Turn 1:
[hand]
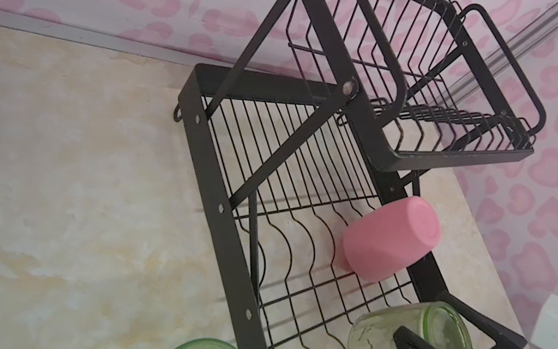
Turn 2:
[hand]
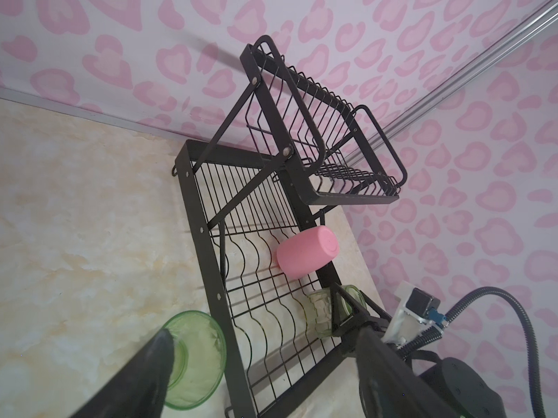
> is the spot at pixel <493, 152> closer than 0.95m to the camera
yes
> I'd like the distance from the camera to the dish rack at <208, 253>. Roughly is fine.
approximately 0.34m
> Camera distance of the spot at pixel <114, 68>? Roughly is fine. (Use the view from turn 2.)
approximately 0.35m
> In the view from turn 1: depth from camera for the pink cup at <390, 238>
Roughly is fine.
approximately 0.42m
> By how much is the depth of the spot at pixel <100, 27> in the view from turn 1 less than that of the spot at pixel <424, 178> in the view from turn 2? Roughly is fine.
0.24m
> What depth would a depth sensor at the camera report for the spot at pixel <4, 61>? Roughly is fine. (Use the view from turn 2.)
approximately 0.29m
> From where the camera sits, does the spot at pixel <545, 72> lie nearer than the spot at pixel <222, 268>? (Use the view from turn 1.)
no
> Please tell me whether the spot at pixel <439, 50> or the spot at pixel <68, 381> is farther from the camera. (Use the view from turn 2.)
the spot at pixel <439, 50>
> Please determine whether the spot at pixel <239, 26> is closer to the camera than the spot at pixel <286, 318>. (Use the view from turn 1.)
no
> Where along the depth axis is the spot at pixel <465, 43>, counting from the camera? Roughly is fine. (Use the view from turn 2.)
approximately 0.58m
